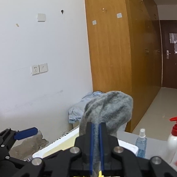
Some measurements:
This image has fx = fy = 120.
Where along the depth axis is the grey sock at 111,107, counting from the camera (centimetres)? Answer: It's 12.8 centimetres away.
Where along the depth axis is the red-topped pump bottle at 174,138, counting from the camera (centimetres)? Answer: It's 24.9 centimetres away.
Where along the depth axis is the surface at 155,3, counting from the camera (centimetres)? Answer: It's 254.2 centimetres away.
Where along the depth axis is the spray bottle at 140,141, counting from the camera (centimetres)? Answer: It's 34.2 centimetres away.
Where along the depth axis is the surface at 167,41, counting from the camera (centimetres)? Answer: It's 283.9 centimetres away.
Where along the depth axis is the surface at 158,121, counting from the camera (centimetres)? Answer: It's 174.8 centimetres away.
